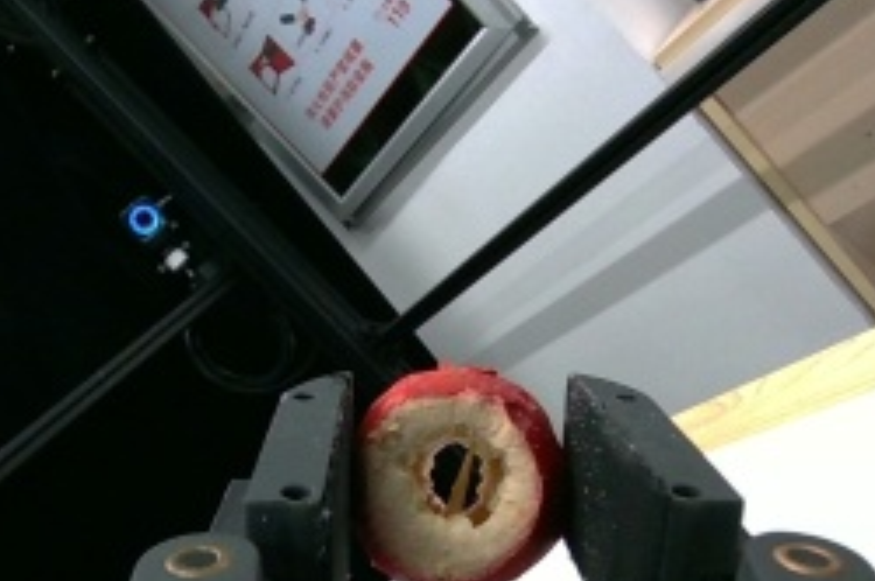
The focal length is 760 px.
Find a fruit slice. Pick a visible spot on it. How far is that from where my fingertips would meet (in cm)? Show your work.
Where the fingertips would meet: at (460, 445), depth ≈ 11.2 cm
Fruit slice: at (432, 547), depth ≈ 10.2 cm
Forward = object depth − fingertip depth = 10.2 − 11.2 = -1.0 cm
Right of the fingertips ≈ -0.5 cm
Down from the fingertips ≈ 1.3 cm
Total distance = √(forward² + right² + down²) = √((-1.0)² + (-0.5)² + 1.3²) = 1.7 cm
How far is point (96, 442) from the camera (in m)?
1.343
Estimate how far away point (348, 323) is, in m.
1.580
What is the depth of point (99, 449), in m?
1.342
